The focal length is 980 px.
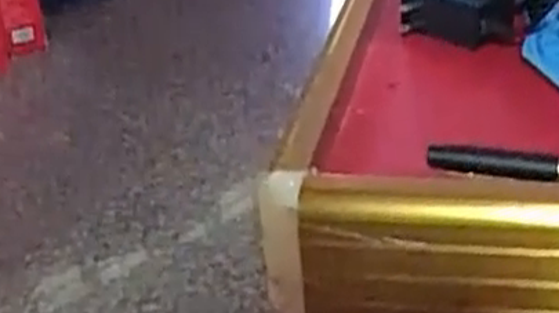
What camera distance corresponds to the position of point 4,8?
1878 mm

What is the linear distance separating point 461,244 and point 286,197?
0.07 metres

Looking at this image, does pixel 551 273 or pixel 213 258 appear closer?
pixel 551 273

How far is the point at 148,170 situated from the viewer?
1.68 metres

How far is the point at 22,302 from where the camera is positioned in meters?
1.37

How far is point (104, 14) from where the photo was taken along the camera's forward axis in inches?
82.82

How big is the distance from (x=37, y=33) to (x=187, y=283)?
2.397ft

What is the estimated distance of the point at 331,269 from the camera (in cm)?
41.0

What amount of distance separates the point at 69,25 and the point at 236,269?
0.96 meters

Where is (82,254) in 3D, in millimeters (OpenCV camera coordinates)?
(-281, 139, 1477)

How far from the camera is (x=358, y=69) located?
523 mm

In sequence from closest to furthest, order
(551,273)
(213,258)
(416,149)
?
(551,273), (416,149), (213,258)

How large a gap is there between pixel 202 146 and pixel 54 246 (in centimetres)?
32.3

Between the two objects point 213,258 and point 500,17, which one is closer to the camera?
point 500,17

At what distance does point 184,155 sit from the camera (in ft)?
5.56

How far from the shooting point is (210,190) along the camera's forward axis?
61.79 inches

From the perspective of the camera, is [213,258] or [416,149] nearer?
[416,149]

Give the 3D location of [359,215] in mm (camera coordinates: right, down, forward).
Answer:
(32, 24, 398)

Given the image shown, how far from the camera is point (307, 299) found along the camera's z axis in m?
0.42

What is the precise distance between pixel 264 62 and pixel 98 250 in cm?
80.6

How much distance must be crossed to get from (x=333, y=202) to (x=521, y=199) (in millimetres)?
76

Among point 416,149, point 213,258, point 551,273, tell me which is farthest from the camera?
point 213,258

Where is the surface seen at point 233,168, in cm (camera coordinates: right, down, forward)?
(-6.9, 1.9, 155.8)
